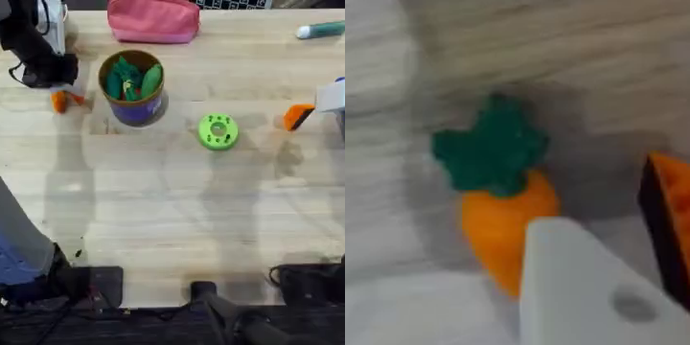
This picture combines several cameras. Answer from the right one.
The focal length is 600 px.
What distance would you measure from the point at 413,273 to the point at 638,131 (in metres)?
0.088

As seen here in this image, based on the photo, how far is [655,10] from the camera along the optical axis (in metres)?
0.174

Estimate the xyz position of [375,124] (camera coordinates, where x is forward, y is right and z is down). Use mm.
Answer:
(180, -43, -14)

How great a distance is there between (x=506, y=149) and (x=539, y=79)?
2.4 cm

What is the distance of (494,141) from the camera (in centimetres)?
18.6

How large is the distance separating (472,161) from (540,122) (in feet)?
0.079

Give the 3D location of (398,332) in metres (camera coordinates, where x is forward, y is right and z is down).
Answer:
(0.214, -0.043, 0.057)

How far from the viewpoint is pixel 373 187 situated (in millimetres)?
188

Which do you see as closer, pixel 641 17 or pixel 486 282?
pixel 641 17

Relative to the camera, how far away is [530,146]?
0.617 feet

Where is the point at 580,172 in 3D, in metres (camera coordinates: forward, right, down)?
(0.193, 0.020, 0.000)

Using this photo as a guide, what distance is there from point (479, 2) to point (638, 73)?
0.170 feet

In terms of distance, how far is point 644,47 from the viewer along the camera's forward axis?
17.8cm

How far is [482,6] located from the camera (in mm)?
168

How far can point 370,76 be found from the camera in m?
0.173

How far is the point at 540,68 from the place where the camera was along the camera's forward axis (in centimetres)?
17.7

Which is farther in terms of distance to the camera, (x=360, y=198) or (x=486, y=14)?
(x=360, y=198)

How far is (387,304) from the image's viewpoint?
8.20 inches

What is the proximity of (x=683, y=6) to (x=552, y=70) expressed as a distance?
0.042 meters
